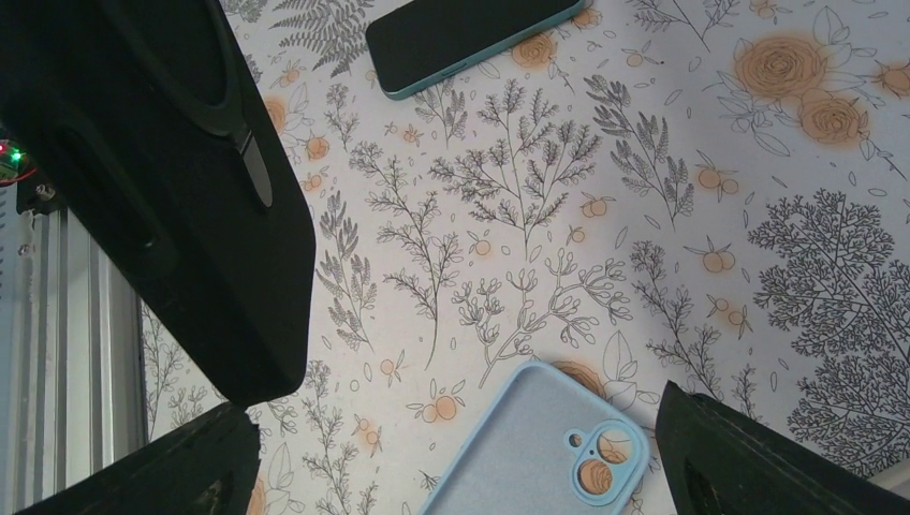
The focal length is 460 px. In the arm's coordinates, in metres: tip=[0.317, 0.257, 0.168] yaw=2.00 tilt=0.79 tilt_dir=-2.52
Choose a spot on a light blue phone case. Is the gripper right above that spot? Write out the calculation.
Light blue phone case: at (547, 24)
Where the gripper would land: (529, 419)
Offset right in the picture: about 0.026 m
Offset up in the picture: about 0.243 m
Picture right, in the arm's axes = (cos(yaw), sin(yaw)) = (cos(2.00), sin(2.00)) = (-0.416, 0.909)
Picture up, in the arm's axes = (-sin(yaw), cos(yaw)) = (-0.909, -0.416)
Move = offset right * picture right + offset up * picture up = 0.026 * (-0.416, 0.909) + 0.243 * (-0.909, -0.416) = (-0.232, -0.077) m
Target = tip + move = (0.317, 0.257) + (-0.232, -0.077) = (0.085, 0.180) m
Length of the move = sqrt((-0.232)^2 + (-0.077)^2) = 0.244 m
Lined up (within 0.02 m)? 0.244 >= 0.02, so no
